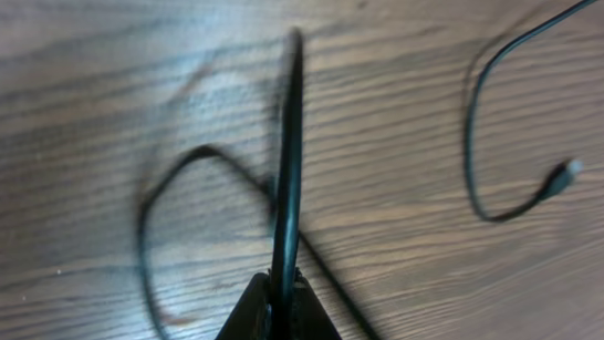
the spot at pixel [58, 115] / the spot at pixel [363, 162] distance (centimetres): 17
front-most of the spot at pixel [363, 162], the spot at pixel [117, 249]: spot at pixel [117, 249]
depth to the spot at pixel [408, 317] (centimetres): 28
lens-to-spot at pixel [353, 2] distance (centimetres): 21
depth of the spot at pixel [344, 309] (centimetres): 26
